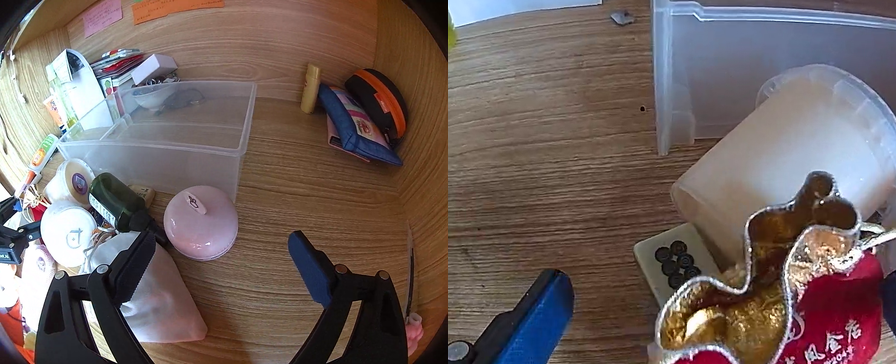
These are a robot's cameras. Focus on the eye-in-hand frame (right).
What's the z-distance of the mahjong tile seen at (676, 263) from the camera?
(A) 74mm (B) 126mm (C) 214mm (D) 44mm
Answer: B
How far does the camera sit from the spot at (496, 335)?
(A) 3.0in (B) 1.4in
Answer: A
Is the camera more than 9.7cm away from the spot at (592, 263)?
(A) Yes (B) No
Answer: A
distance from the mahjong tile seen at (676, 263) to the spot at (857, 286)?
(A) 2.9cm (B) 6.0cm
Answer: B
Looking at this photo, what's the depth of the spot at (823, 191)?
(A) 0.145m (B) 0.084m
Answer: B
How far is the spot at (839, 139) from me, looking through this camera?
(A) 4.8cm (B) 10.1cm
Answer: B
